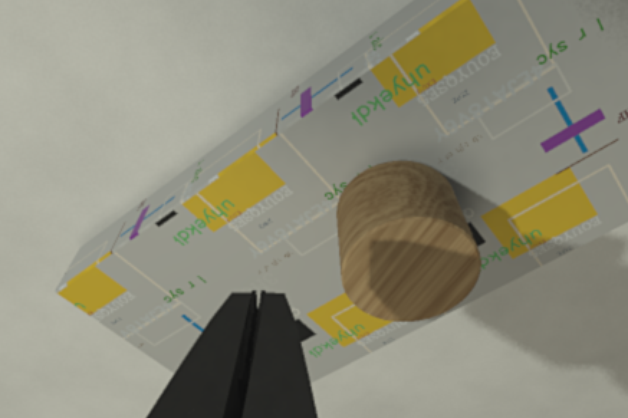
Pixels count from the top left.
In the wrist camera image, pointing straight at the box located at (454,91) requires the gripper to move up.
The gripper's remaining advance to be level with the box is 7 cm.
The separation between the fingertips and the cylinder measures 5 cm.
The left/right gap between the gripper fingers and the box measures 5 cm right.
